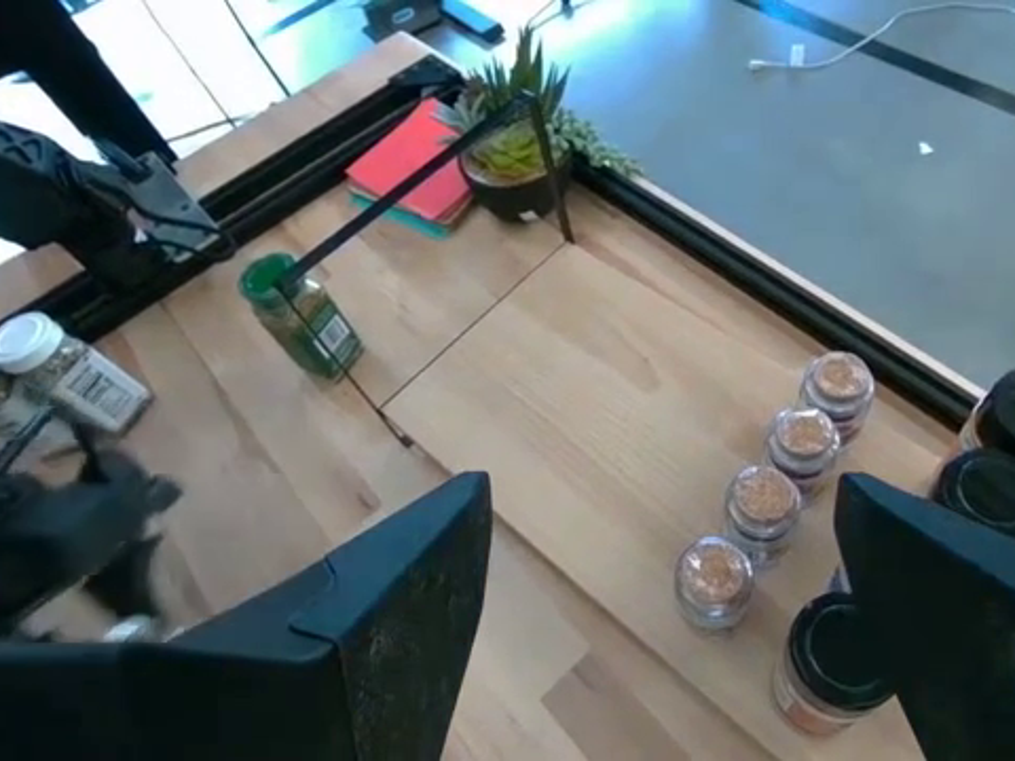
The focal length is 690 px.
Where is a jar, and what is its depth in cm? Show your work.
Position in the image: (62, 368)
Edges: (49, 399), (87, 345)
Apparent size = √((87 − 49)² + (399 − 345)²) = 66 px
Real size ≈ 4.7 cm
Distance from the camera = focal length × real size ÷ apparent size = 690 × 4.7 ÷ 66 = 49.1 cm
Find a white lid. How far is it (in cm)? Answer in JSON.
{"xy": [28, 337], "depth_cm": 48.5}
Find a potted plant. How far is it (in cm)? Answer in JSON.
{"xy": [502, 168], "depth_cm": 57.3}
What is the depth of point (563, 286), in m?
0.524
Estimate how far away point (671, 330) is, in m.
0.488
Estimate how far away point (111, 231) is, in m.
0.588
